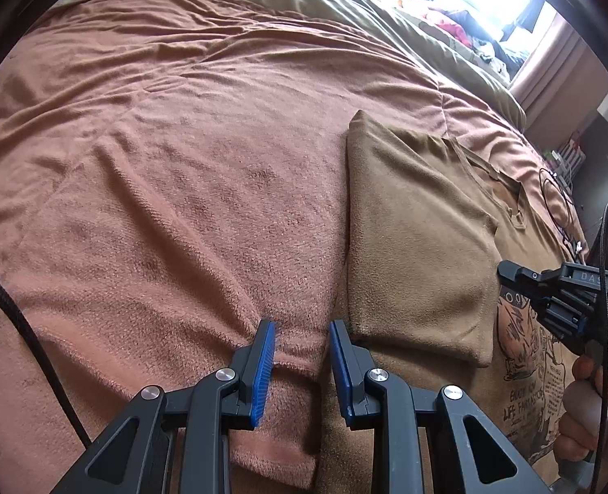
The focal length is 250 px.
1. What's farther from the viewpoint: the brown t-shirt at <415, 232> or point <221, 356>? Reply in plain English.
The brown t-shirt at <415, 232> sits farther back.
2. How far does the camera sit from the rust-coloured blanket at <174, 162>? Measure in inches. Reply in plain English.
Maybe 6.2 in.
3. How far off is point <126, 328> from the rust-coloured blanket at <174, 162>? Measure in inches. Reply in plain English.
~4.7 in
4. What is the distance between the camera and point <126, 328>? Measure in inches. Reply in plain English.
Approximately 3.8 in.
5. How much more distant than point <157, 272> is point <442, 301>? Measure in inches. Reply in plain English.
My estimate is 1.1 in.
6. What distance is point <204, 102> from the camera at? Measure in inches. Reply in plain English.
About 8.2 in from the camera.
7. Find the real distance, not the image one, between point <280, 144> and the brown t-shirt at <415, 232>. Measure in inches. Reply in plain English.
That's roughly 5.0 in.
